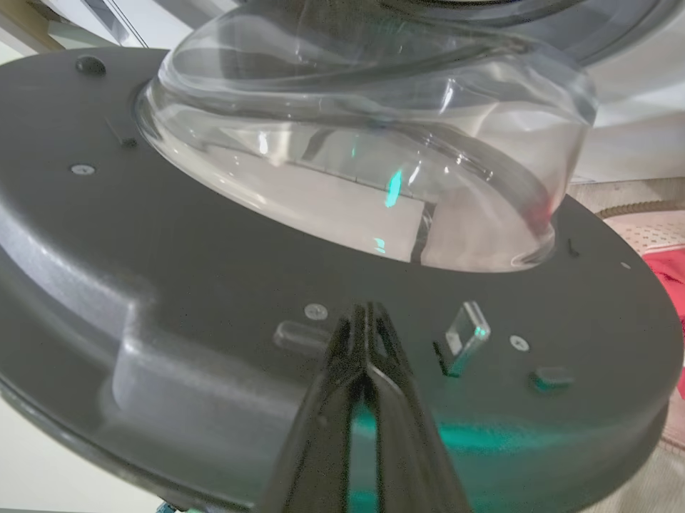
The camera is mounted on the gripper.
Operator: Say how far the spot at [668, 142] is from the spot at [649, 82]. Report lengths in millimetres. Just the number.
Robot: 130
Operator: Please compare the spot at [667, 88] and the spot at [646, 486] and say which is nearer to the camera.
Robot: spot at [667, 88]
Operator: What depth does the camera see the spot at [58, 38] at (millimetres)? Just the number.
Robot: 462
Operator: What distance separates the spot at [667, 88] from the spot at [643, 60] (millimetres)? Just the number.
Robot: 43
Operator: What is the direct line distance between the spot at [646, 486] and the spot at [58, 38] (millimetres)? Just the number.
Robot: 1016
